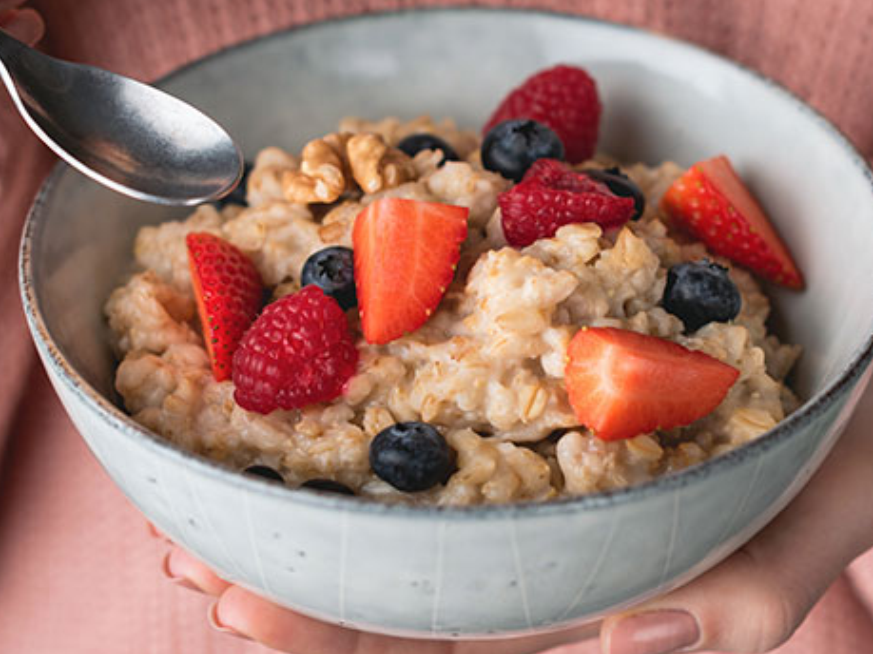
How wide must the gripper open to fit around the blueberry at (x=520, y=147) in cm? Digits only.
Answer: 1.6
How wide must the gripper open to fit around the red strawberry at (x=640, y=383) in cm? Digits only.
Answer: 1.8
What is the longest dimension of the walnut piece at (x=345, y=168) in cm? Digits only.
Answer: 2.5
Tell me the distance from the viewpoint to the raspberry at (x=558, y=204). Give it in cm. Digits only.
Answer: 32.7
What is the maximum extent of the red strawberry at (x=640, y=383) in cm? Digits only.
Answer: 2.9
